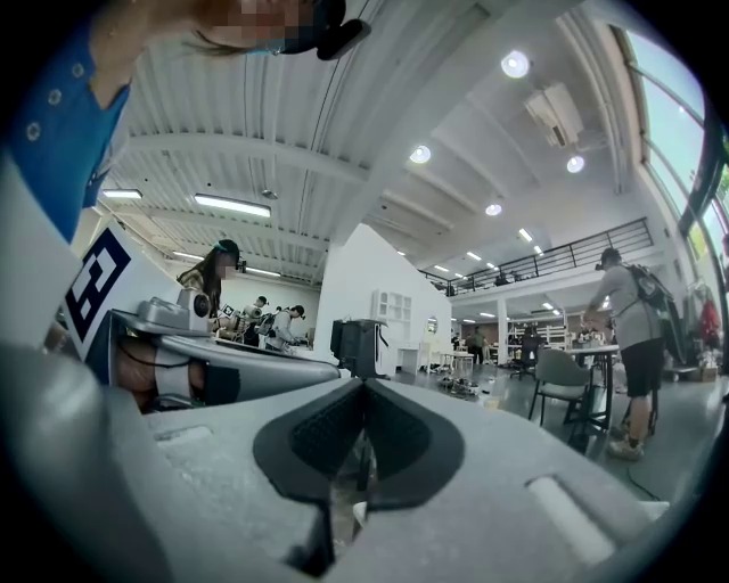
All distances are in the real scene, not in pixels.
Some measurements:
The segment joining point column 270, row 213 and point column 517, row 296 has a length of 6.99 m.
The picture puts point column 448, row 312 at a depth of 5.19 m.
Between point column 386, row 253 and point column 398, row 198, the object deeper in the scene is point column 398, row 198.
The direct distance between point column 448, row 312 and point column 386, row 253 works out to 2.79 m.
From the viewpoint of this photo, point column 517, row 296 is 4.67 m away.
